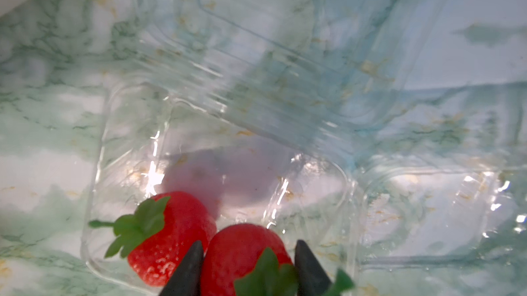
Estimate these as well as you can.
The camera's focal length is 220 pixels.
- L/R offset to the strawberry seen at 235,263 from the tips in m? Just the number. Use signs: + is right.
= -0.002
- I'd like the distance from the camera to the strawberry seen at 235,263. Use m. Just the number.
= 0.077
